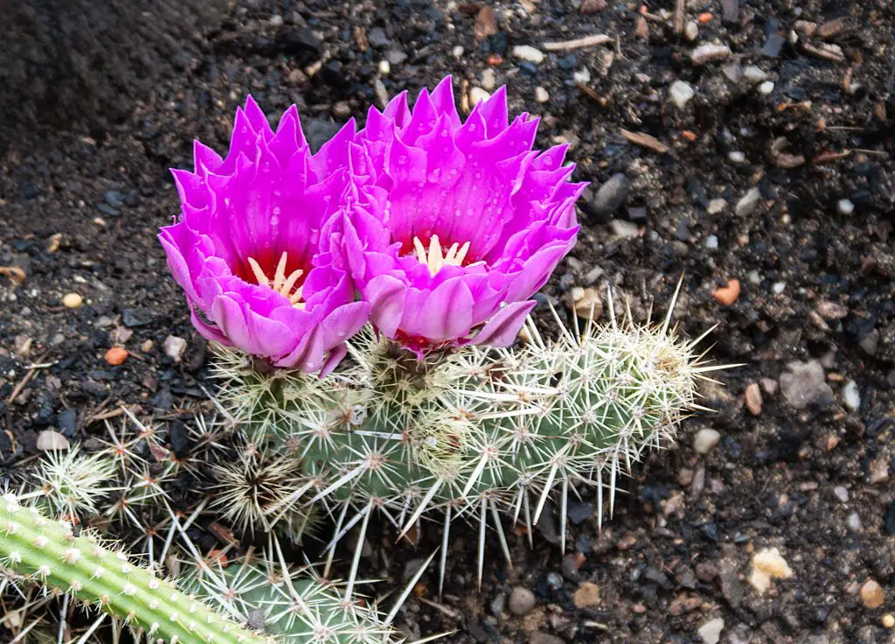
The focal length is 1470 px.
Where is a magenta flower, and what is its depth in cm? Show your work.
Location: (457, 220)
Endpoints: (441, 346), (449, 77)
Size in the image = sqrt((449 - 441)**2 + (346 - 77)**2) = 269 px
True size ~ 6.3 cm
Depth = focal length * true size / size in the image = 1470 * 6.3 / 269 = 34.4 cm
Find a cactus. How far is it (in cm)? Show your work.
Location: (470, 424)
Endpoints: (259, 443), (720, 367)
Size in the image = sqrt((720 - 259)**2 + (443 - 367)**2) = 467 px
True size ~ 12.9 cm
Depth = focal length * true size / size in the image = 1470 * 12.9 / 467 = 40.6 cm
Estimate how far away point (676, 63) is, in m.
0.503
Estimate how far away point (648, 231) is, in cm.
48.7
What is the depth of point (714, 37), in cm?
50.6
